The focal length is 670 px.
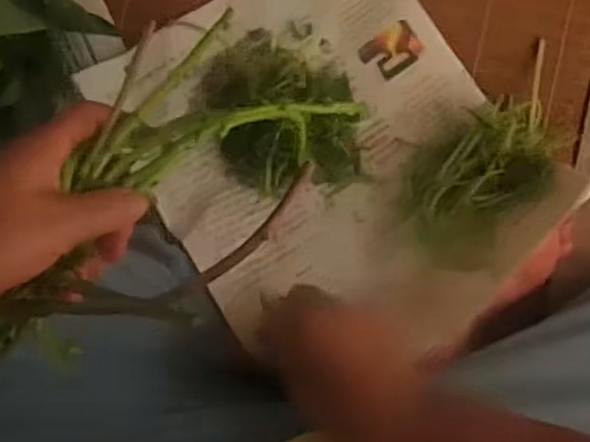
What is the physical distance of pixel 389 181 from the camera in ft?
1.71

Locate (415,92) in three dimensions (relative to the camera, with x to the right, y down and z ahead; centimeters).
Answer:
(9.9, -10.5, 53.5)

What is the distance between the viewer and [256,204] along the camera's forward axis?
53.0 cm

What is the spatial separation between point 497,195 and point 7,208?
332 millimetres

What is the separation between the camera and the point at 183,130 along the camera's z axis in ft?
1.24

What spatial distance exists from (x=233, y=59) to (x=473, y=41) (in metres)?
0.20

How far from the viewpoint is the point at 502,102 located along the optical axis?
0.53 meters

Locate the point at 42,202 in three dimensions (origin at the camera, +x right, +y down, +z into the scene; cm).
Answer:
(-12.0, -1.0, 32.2)

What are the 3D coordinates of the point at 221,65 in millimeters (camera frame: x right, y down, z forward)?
(-61, -130, 543)

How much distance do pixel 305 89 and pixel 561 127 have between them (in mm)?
208

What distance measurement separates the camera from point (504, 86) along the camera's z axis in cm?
53.6

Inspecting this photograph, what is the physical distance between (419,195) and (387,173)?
3.1 centimetres

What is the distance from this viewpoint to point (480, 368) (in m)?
0.54

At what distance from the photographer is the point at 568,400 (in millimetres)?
522

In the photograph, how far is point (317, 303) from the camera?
17.10 inches

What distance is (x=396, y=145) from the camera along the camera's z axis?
0.53 meters
